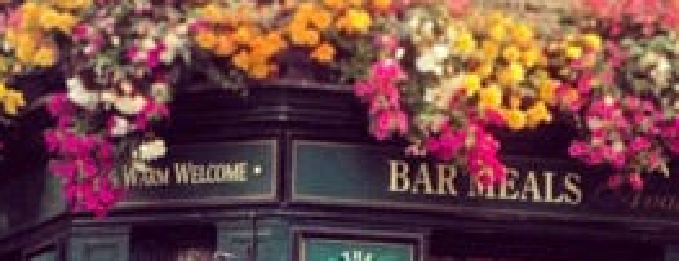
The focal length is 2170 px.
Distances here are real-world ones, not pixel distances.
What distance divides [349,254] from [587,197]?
144 cm

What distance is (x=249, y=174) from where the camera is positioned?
11.8 m

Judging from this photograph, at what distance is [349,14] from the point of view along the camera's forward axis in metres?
11.4

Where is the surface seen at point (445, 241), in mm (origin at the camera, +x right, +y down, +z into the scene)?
(603, 635, 12485)

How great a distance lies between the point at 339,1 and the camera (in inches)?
452

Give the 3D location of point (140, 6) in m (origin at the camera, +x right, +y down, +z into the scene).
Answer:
(-1.06, -0.66, 11.57)

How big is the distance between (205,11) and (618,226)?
8.97 feet

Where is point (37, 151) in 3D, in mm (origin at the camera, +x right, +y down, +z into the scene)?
(-1800, 121, 12882)

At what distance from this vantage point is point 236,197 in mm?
11863

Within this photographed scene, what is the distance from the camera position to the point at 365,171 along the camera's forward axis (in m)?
11.9

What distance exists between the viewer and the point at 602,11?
39.8 ft

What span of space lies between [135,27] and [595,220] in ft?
9.41

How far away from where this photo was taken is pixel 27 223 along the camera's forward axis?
13.1m

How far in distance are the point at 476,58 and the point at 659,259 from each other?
1.92 meters

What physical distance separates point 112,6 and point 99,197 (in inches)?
41.4

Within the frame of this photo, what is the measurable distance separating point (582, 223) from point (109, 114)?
2763mm

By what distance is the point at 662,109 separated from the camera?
1192 cm

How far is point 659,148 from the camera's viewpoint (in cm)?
1191
